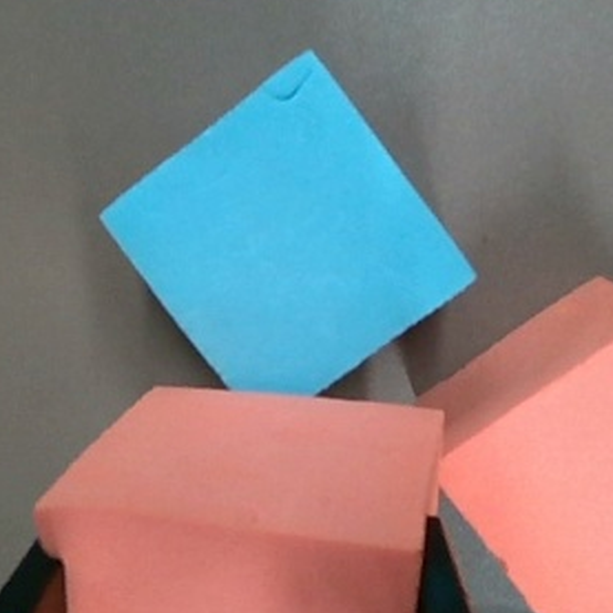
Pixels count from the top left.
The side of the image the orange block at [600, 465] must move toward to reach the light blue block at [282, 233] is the left.
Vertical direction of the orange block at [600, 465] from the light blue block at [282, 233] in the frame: down
